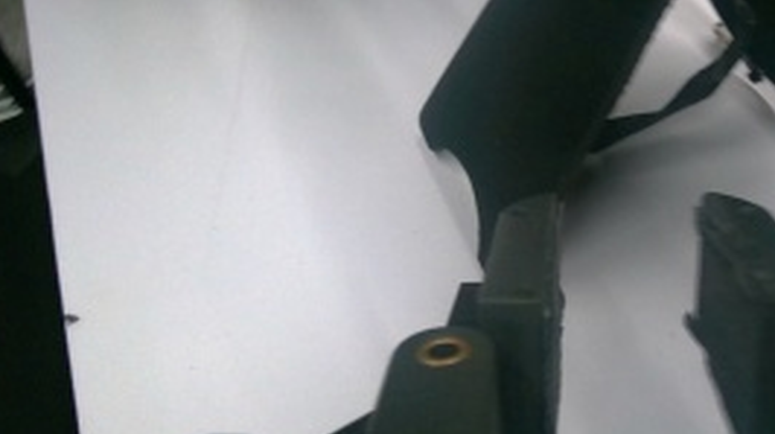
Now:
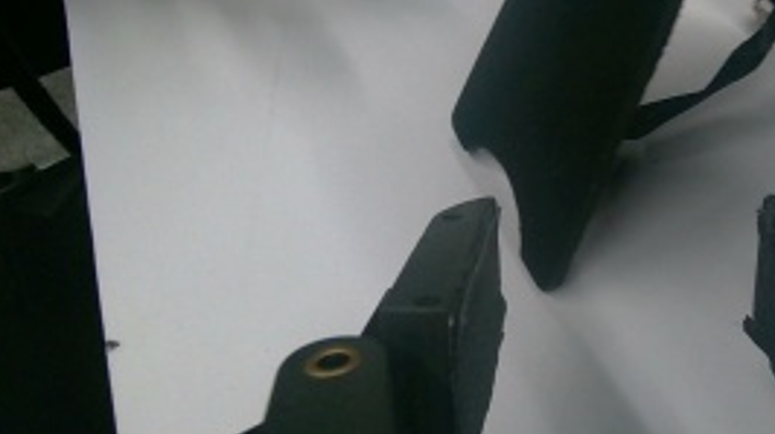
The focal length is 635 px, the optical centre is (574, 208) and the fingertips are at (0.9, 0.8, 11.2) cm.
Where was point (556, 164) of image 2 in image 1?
[519, 174]
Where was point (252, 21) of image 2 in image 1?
out of view
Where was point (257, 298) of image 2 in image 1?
[221, 281]
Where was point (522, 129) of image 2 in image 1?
[488, 135]
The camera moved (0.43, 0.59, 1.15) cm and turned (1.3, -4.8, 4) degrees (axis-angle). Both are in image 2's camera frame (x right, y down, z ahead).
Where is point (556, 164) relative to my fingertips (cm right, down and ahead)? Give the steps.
In image 1: (519, 174)
Lens distortion: small
Corrected for the turn = (519, 174) rotated by (-1.3, 4.8, -4) degrees = (571, 191)
Disparity in y = 191 - 164 = 27 px
Pixels from centre = 191 - 208 = -17 px
Depth = (focal length * move down - pixels from centre * move ahead) / disparity = (635 * 0.59 - (-17) * 1.15) / 27 = (374.65 - (-19.55)) / 27 = 394.2 / 27 = 14.6 cm
Right of the camera = (x - centre x) * depth / focal length = (556 - 574) * 14.6 / 635 = -0.4 cm
Down from the camera = (y - centre y) * depth / focal length = (164 - 208) * 14.6 / 635 = -1.0 cm
Offset = (right, down, depth) - fingertips = (-0.4, -1.0, 14.6) - (0.9, 0.8, 11.2) = (-1.3, -1.8, 3.4) cm
Between the fingers? no
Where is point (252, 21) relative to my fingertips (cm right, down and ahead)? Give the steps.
In image 1: out of view, so can't triangulate
Depth by eye ~ 24.4 cm
Right of the camera ~ -12.5 cm
Down from the camera ~ -7.3 cm
Offset = (right, down, depth) - fingertips = (-12.5, -7.3, 24.4) - (0.9, 0.8, 11.2) = (-13.4, -8.1, 13.2) cm
Between the fingers? no
